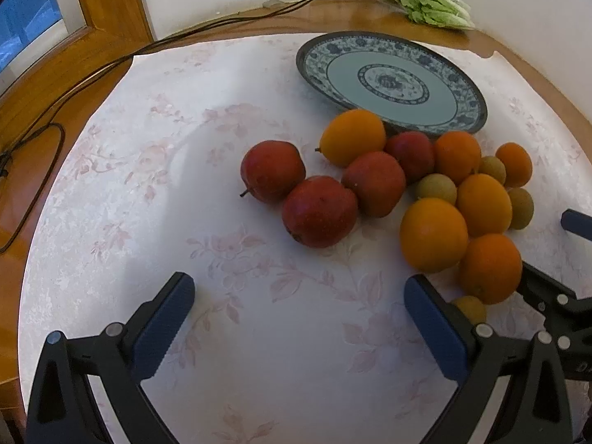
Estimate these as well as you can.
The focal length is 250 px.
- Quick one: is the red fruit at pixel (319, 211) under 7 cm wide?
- Yes.
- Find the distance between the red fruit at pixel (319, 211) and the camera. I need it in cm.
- About 10.1 cm from the camera.
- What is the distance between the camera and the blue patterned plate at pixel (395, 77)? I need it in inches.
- About 7.8 in.
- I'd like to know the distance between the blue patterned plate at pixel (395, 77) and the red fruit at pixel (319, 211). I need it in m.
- I'd say 0.174 m.
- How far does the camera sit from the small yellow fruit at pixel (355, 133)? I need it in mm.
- 126 mm from the camera.
